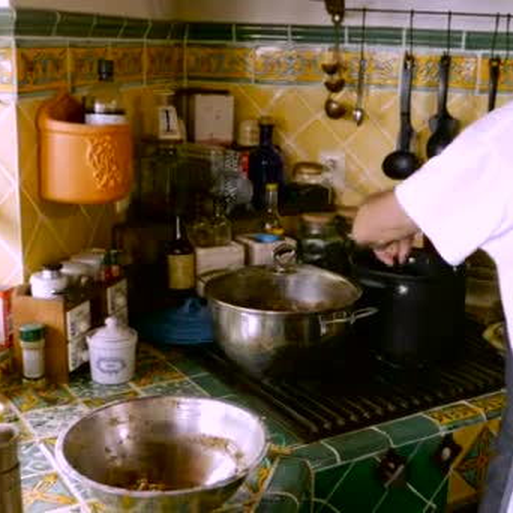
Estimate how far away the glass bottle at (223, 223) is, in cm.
214.8
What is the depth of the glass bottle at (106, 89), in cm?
186.1
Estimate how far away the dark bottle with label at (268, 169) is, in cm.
233.6
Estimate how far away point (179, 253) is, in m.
2.016
